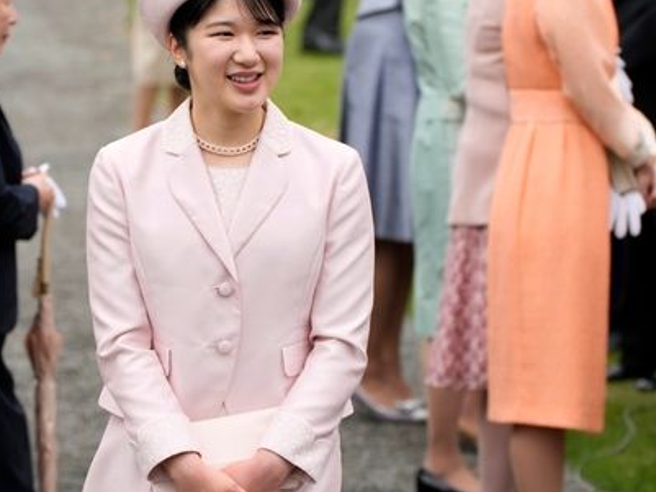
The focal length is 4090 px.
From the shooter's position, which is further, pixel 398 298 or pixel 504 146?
pixel 398 298

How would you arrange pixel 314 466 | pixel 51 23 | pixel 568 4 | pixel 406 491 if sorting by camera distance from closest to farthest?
pixel 314 466 → pixel 568 4 → pixel 406 491 → pixel 51 23

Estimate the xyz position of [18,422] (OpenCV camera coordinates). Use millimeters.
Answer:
(-846, 484, 11186)

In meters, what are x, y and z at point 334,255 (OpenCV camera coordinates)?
(0.01, 0.02, 8.00)

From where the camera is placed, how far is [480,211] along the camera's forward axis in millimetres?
12307

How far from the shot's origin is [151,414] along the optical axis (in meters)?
7.76

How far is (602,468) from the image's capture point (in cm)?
1406

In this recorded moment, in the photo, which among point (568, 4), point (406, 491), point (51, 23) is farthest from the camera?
point (51, 23)

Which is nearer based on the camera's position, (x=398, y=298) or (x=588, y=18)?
(x=588, y=18)

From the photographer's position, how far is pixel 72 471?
1369 cm

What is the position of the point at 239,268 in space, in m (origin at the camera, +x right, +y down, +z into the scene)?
(-0.17, 0.04, 7.89)

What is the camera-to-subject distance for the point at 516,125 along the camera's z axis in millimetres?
11385

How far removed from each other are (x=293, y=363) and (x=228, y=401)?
0.15m

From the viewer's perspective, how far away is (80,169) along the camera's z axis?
22423mm

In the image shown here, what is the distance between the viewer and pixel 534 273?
11186 millimetres

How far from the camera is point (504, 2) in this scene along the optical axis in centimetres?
1149

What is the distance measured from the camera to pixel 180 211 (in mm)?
7930

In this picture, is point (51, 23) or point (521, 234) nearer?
point (521, 234)

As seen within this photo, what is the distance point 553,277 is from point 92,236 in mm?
3250

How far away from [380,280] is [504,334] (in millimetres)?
4225

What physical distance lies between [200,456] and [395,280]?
7780mm

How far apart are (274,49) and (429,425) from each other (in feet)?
18.0

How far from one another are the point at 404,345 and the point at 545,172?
607 cm
